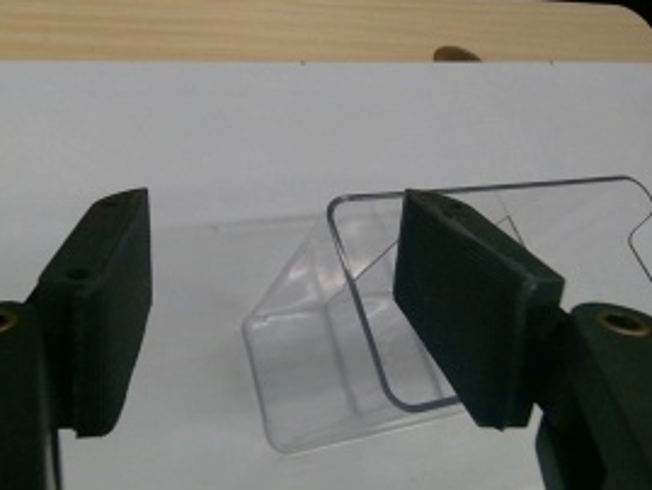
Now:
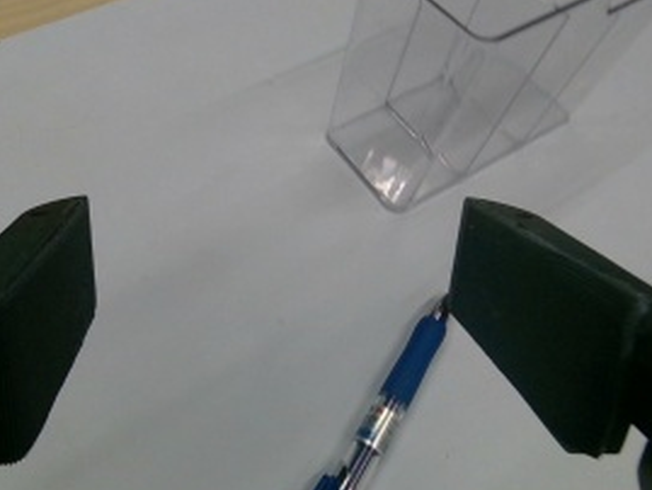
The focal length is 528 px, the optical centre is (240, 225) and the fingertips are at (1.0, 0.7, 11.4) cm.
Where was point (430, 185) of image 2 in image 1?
[324, 430]
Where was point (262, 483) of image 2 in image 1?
out of view
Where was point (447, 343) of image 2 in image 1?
out of view
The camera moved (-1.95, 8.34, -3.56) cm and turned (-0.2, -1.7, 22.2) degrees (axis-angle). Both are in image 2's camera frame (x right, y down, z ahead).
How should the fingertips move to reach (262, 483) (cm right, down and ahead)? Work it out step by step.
Match in image 1: out of view, so can't triangulate
Depth by eye ≈ 19.0 cm
Right of the camera = (x − centre x) × depth ÷ focal length = (262 − 240) × 19.0 ÷ 528 = 0.8 cm
Down from the camera = (y − centre y) × depth ÷ focal length = (483 − 225) × 19.0 ÷ 528 = 9.3 cm
From the fingertips = (right, down, depth) − fingertips = (0.8, 9.3, 19.0) − (1.0, 0.7, 11.4) = (-0.2, 8.6, 7.6) cm
Between the fingers? no
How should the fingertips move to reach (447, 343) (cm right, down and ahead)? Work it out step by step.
Match in image 1: out of view, so can't triangulate
Depth by eye ≈ 21.9 cm
Right of the camera = (x − centre x) × depth ÷ focal length = (447 − 240) × 21.9 ÷ 528 = 8.6 cm
Down from the camera = (y − centre y) × depth ÷ focal length = (343 − 225) × 21.9 ÷ 528 = 4.9 cm
From the fingertips = (right, down, depth) − fingertips = (8.6, 4.9, 21.9) − (1.0, 0.7, 11.4) = (7.6, 4.2, 10.5) cm
Between the fingers? no
